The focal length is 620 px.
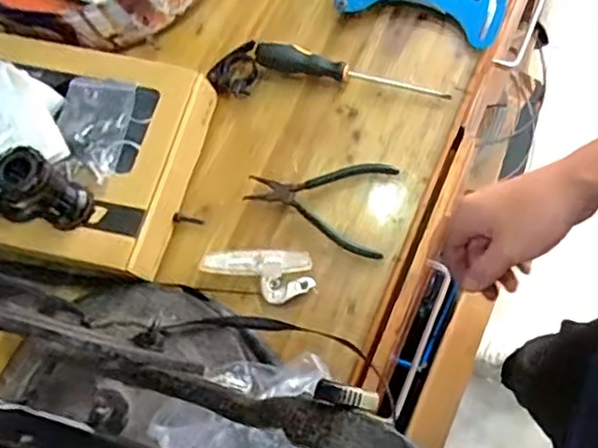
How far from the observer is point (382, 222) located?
655 millimetres

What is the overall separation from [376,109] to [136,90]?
25.3cm

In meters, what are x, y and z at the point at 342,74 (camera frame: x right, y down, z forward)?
(0.051, -0.169, 0.702)

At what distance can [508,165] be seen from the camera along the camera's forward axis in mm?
1079

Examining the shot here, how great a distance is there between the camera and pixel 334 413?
0.267 meters

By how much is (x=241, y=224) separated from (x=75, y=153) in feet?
0.579

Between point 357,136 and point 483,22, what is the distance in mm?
202

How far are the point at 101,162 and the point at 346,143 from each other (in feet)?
0.820

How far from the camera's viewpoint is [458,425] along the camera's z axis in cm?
127.4

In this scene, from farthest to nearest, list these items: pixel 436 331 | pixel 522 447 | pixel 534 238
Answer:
pixel 522 447 > pixel 436 331 > pixel 534 238

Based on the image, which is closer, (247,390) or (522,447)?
(247,390)

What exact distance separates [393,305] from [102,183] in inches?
12.55

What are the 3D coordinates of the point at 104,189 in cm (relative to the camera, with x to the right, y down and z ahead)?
(-18.9, -3.4, 66.7)

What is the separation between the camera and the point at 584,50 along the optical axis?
1556 mm

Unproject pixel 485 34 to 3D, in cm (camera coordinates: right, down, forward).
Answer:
(21.7, -22.2, 69.7)

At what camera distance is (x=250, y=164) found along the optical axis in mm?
706

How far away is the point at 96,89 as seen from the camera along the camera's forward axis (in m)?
0.687

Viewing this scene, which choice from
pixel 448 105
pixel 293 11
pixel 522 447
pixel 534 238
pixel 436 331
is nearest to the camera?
pixel 534 238

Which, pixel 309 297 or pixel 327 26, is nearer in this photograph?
pixel 309 297

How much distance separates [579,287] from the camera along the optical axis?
113.1 cm

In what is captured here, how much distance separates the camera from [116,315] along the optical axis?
63.7cm

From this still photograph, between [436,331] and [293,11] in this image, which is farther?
[436,331]

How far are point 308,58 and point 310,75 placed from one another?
0.021 meters
